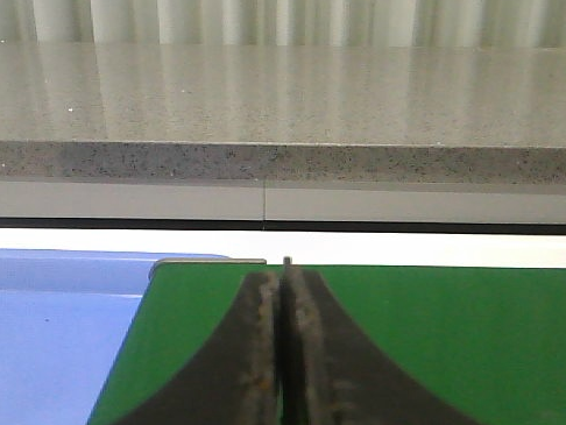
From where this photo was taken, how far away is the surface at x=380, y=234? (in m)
0.574 m

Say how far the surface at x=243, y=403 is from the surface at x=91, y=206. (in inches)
21.5 in

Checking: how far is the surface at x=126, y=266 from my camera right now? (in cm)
46.8 cm

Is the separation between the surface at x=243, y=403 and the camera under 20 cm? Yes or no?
yes

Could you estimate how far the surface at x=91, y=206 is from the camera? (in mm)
579 mm

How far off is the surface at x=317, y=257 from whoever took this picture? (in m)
0.535 m

